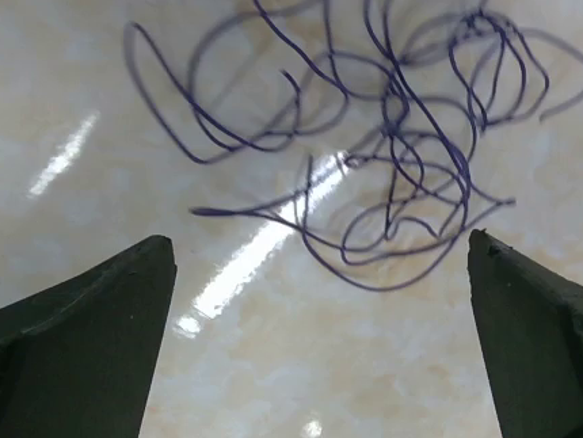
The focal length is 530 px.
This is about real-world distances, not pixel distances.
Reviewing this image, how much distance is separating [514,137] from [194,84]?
16.4cm

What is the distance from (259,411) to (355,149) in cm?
15.8

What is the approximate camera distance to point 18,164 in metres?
0.222

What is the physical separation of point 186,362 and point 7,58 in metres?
0.165

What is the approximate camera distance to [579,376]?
0.273 feet

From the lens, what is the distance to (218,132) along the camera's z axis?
0.768 feet

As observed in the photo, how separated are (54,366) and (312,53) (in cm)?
17.7

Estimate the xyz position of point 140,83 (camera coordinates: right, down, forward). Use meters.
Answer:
(-0.063, -0.056, 0.219)

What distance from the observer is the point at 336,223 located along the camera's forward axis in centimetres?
26.6

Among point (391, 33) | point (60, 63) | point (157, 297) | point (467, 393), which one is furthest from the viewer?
point (467, 393)

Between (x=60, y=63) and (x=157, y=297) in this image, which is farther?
(x=60, y=63)

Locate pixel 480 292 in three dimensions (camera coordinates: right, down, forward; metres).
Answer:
(0.048, 0.019, 0.135)

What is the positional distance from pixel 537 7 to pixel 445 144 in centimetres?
7.9

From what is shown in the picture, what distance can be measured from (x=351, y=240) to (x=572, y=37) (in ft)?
0.496

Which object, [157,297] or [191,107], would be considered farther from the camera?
[191,107]

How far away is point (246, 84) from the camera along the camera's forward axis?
0.748ft

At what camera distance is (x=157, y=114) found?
0.225m

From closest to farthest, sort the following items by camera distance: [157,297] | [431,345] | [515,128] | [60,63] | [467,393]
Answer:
1. [157,297]
2. [60,63]
3. [515,128]
4. [431,345]
5. [467,393]

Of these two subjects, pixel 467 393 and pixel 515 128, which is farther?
pixel 467 393

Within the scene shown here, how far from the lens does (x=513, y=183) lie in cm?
28.0

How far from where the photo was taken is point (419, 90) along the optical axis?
0.246 m

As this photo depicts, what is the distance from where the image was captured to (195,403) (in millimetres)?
292

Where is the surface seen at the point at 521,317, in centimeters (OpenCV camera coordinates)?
(4.7, 2.0, 10.7)
